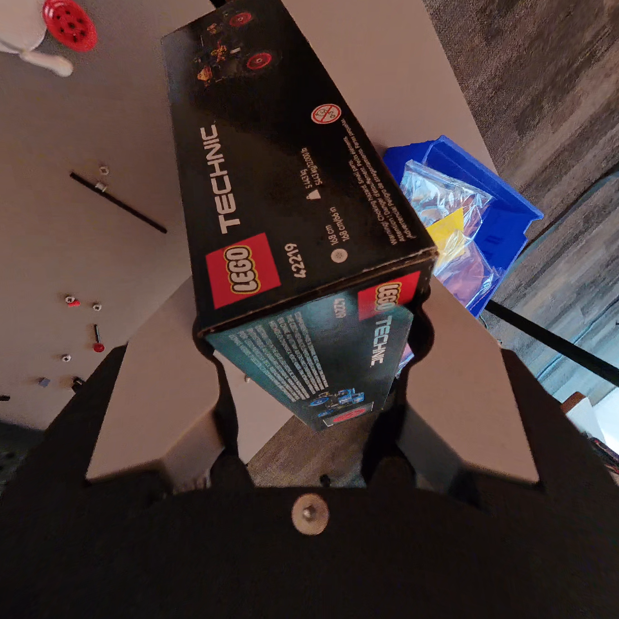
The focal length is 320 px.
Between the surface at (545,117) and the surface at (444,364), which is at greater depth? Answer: It's the surface at (545,117).
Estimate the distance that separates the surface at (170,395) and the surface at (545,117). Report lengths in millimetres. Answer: It comes to 1816 mm.
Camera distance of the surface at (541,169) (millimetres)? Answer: Its depth is about 1418 mm.
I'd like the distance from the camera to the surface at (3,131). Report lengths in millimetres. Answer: It's 270 mm away.
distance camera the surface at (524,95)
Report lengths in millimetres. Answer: Approximately 1213 mm.
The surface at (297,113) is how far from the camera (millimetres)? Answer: Its depth is about 117 mm.
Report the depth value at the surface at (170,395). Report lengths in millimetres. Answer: The depth is 74 mm.
